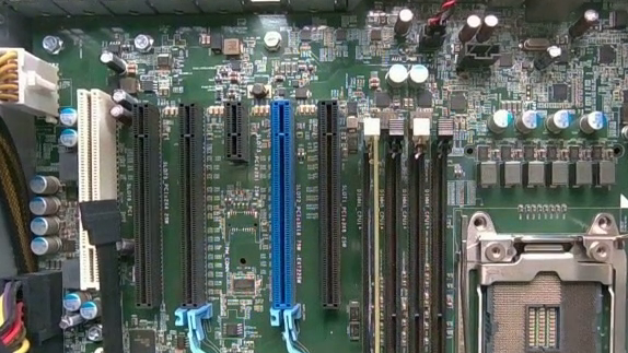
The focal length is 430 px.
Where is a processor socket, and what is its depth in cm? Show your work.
Position in the image: (543, 298)
Edge pixels: (461, 325), (626, 325)
Size in pixels = 626 - 461 = 165 px
True size: about 7.5 cm
Distance from the camera = focal length * true size / size in pixels = 430 * 7.5 / 165 = 19.5 cm
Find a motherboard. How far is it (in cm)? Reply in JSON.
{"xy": [346, 189], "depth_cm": 19.4}
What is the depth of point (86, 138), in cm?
18.1
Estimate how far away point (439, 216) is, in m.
0.192
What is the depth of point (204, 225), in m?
0.194
